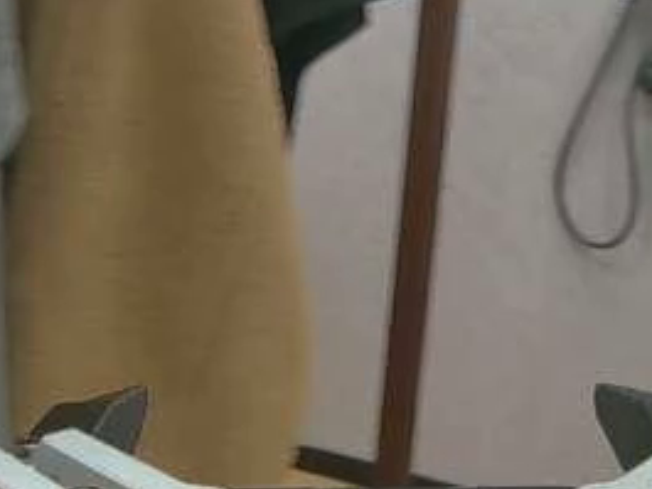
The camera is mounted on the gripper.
The additional distance from the camera to the spot at pixel (608,175), beyond the spot at pixel (222,460), is 1.35 metres.
The camera sees the spot at pixel (493,328) at a depth of 1.97 metres.
The spot at pixel (645,200) appears at a camera distance of 1.81 metres.
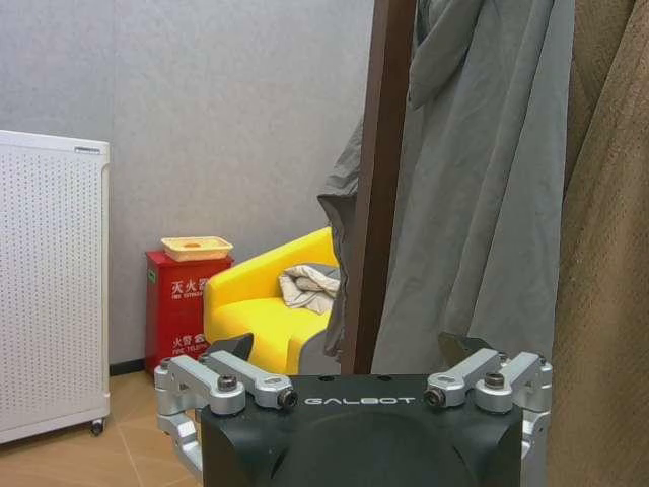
The additional distance from the camera to the spot at pixel (12,372), beyond the spot at pixel (408,304), is 0.87 metres.
The camera sees the spot at pixel (54,228) at a depth of 1.30 metres.
The spot at pixel (195,188) appears at a camera distance of 1.94 metres.
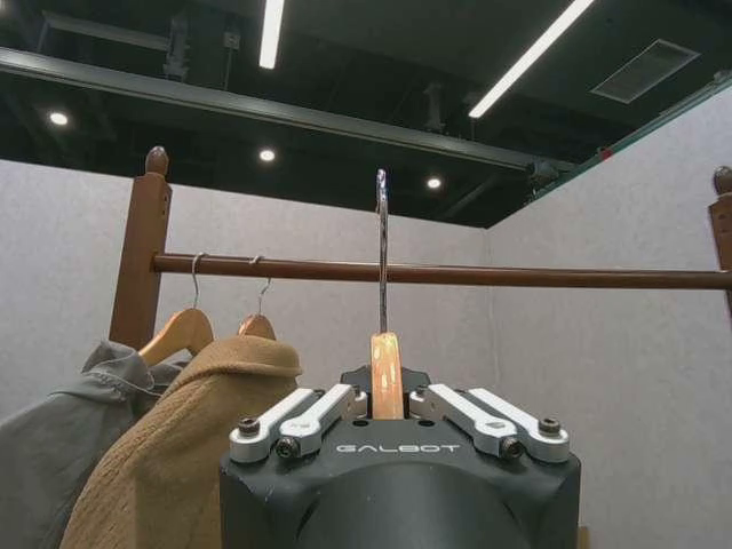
The additional distance from the camera to the spot at pixel (212,391), beyond the spot at pixel (116,480), is 0.09 metres.
The camera sees the spot at pixel (105,72) at a depth of 3.40 metres.
The spot at pixel (267,180) appears at a camera distance of 4.97 metres.
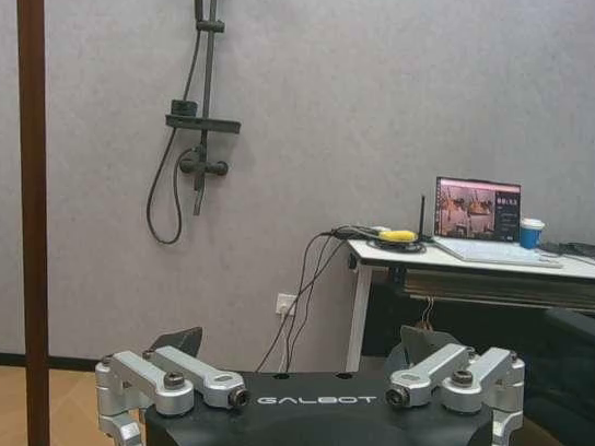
The additional distance from the camera to the spot at pixel (226,45), beyond the spot at pixel (380,259), is 0.37 metres.
The camera sees the spot at pixel (153,121) at a depth of 1.72 metres.
The spot at pixel (162,130) appears at a camera distance of 1.73 metres.
